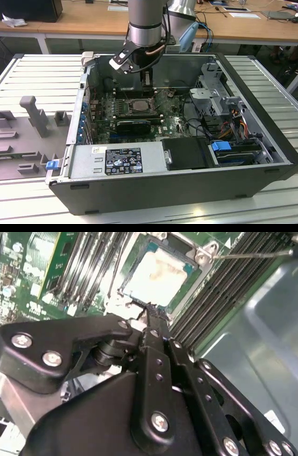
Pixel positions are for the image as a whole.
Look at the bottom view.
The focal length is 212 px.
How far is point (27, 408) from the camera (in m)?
0.061
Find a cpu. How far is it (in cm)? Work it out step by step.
Pixel: (161, 280)
Endpoints: (144, 300), (171, 256)
Size in the image = sqrt((171 - 144)^2 + (300 - 256)^2) = 52 px
True size: about 4.7 cm
Distance = focal length * true size / size in the image = 212 * 4.7 / 52 = 19.2 cm
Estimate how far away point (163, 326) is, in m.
0.149
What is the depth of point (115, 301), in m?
0.206
